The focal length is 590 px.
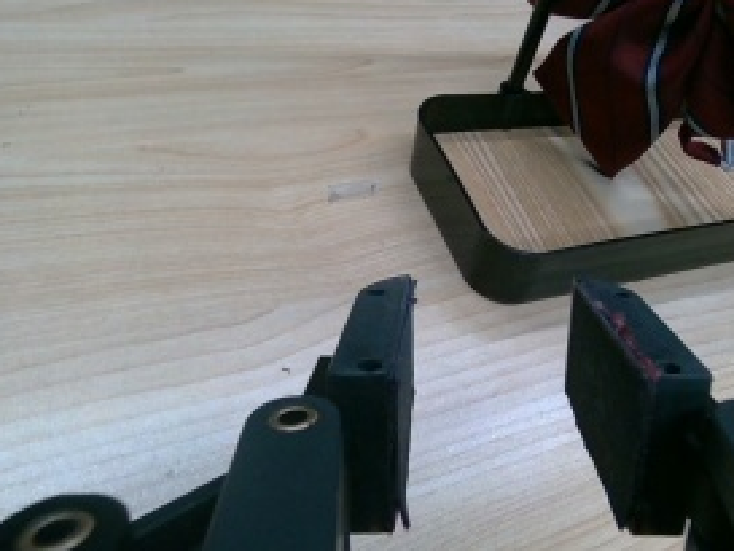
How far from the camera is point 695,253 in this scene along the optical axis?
23.9 centimetres

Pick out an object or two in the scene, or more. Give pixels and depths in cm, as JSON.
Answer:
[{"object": "bow", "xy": [676, 63], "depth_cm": 21.6}]

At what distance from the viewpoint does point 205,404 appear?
187mm

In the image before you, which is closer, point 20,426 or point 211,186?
point 20,426

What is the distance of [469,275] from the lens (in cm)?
22.8

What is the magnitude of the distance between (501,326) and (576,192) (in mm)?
85

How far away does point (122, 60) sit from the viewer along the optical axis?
0.296m

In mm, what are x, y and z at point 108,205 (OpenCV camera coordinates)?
(-97, -26, 236)

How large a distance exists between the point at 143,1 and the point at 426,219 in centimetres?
20.7

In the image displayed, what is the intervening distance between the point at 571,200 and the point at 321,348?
0.440 feet

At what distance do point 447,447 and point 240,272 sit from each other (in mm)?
99

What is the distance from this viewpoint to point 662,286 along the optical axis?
0.795 feet

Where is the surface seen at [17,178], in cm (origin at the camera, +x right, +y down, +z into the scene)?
(-13.1, -3.6, 23.9)

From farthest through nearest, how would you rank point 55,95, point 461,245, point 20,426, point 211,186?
point 55,95
point 211,186
point 461,245
point 20,426

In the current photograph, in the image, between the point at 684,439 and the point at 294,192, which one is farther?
the point at 294,192

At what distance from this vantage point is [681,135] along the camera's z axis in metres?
0.247

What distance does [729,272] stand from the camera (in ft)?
0.830

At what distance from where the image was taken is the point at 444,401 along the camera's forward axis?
0.644 ft
